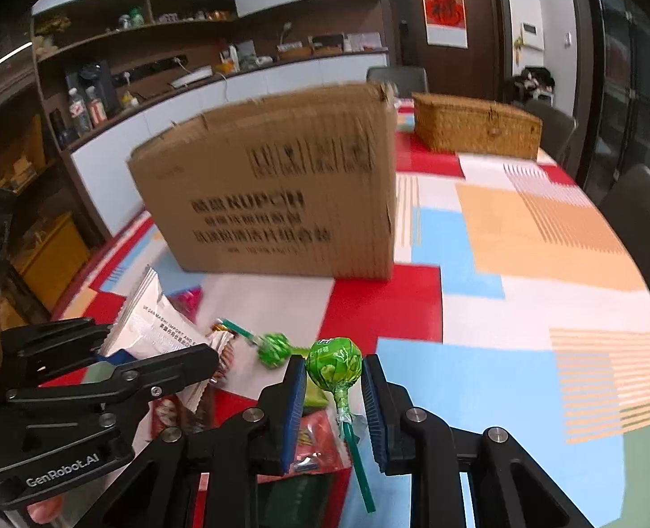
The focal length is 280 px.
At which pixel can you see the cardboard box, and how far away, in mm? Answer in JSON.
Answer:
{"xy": [280, 200], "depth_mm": 198}

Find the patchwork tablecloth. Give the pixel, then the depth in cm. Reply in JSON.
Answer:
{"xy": [531, 285], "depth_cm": 20.9}

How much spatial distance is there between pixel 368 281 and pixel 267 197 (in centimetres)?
11.3

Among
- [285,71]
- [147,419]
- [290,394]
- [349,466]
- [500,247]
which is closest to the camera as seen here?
[290,394]

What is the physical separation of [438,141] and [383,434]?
508 mm

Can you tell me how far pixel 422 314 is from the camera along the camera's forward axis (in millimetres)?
209

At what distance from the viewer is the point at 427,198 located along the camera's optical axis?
13.30 inches

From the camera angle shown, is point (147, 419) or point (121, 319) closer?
point (121, 319)

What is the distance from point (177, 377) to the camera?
0.100 m

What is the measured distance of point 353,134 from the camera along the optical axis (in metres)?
0.151

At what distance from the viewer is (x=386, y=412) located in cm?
7.3

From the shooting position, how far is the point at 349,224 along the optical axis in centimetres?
20.2

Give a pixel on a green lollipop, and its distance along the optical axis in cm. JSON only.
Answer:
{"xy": [333, 363], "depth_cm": 10.2}

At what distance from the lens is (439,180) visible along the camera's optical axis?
37.1 centimetres

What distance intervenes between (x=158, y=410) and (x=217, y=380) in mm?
54

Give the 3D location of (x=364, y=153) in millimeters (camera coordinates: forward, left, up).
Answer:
(158, -24, 68)

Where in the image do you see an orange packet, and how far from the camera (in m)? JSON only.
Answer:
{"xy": [314, 433], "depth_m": 0.139}

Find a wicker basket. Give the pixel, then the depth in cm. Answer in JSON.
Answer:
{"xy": [478, 126], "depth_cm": 40.9}

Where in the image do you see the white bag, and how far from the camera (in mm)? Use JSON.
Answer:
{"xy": [155, 325], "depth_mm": 112}

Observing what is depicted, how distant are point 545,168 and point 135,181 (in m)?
0.648

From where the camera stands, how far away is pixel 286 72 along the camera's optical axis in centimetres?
167.2

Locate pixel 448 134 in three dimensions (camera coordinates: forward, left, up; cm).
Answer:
(43.3, -22.2, 24.3)

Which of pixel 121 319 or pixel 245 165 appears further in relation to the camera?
pixel 245 165
